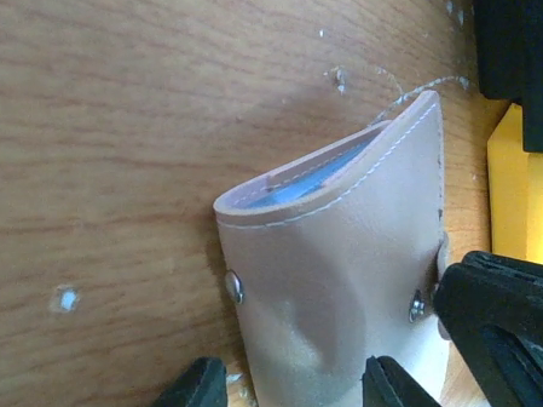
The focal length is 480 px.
In this picture, how far from the camera is point (117, 262)? Round it.
8cm

How far from the camera would you say point (78, 0) is? Round it.
7cm

So how far away from us is point (518, 127) in this picture? Round it.
20cm

For this image, determine the depth of point (42, 90). Round it.
6cm

How far away from the viewer does point (7, 222) sit? Round it.
6cm

